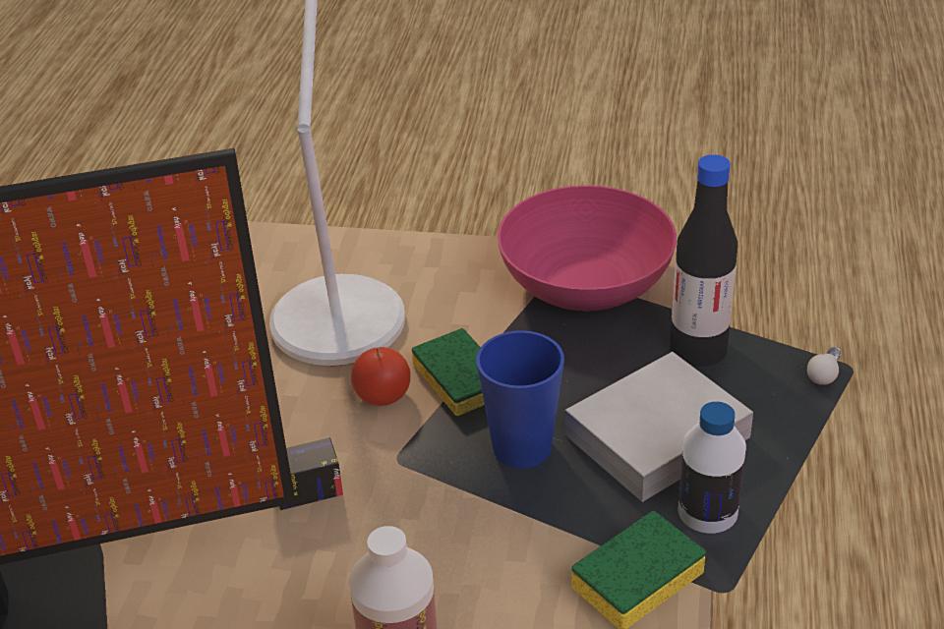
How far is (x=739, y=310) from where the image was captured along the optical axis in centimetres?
269.9

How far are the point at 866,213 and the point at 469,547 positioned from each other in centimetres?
193.4

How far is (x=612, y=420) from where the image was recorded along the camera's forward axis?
4.334 ft

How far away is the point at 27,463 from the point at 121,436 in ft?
0.249

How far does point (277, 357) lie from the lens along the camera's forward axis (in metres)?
1.468

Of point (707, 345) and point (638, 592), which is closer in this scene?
point (638, 592)

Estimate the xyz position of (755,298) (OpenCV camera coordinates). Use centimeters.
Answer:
(56.3, -3.2, 272.6)

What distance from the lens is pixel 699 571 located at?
47.51 inches

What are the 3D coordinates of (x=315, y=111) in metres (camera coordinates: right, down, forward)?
(-0.383, -0.496, 3.359)

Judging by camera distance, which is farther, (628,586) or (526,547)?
(526,547)

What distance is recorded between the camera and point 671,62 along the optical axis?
3.482 m

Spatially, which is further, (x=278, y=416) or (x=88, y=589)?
(x=88, y=589)

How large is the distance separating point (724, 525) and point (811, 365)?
22.9 cm

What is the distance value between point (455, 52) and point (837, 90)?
38.06 inches

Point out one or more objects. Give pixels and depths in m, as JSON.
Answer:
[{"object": "box", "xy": [647, 423], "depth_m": 1.316}, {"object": "bottle", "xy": [712, 471], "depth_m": 1.202}]

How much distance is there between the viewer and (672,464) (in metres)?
1.281

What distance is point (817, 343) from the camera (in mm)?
2612

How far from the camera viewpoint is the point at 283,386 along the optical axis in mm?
1431
